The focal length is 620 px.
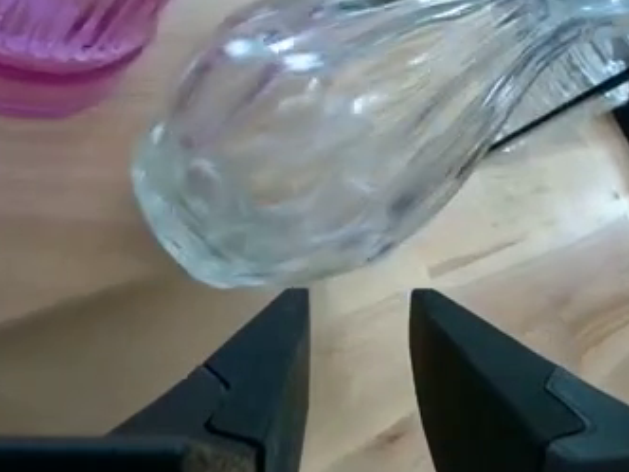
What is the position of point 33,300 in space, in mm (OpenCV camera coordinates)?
(-56, 13, 123)

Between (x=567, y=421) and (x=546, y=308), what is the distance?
0.295 meters

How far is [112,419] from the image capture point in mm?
168

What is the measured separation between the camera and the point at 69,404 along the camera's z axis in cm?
16.3

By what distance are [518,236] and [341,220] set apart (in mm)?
262

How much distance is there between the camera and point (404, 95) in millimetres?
105

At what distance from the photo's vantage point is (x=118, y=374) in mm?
174

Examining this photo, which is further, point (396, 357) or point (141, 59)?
point (396, 357)

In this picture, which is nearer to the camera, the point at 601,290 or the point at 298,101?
the point at 298,101

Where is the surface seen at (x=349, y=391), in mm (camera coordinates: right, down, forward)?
(13, 56, 226)

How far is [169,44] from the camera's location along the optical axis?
17.0 cm

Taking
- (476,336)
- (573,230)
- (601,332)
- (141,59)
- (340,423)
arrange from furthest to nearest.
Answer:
(573,230) → (601,332) → (340,423) → (141,59) → (476,336)

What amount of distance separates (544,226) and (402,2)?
300 mm

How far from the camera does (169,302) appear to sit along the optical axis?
0.633 ft

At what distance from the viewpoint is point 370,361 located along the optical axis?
23.9cm

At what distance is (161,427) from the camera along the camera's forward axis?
0.200ft

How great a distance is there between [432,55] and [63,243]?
3.35 inches
